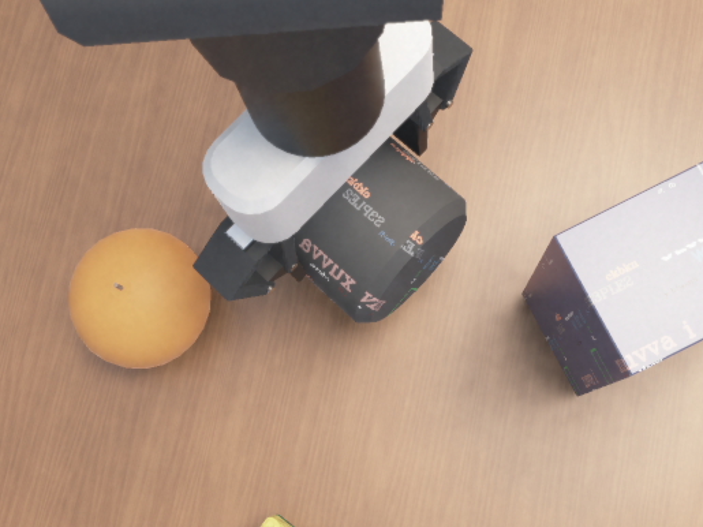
Is the spot at <582, 370> further away from the camera than the box at <670, 268>? (Y/N)

Y

How much distance separates the camera from the spot at <138, 81> (cm)?

Around 63.5 cm.

Of the two, the spot at <427, 224> and the spot at <48, 505>, which is closest to the camera?

It's the spot at <427, 224>.

Which one is closer to the lens, the spot at <631, 83> or the spot at <417, 247>, in this image?

The nearer one is the spot at <417, 247>.

need distance the box at <670, 268> to the spot at <417, 247>
Measure in cm.

About 11.9 cm.

What's the z-distance of the spot at <149, 243> from the camera (cm)?

55.1 cm or so.

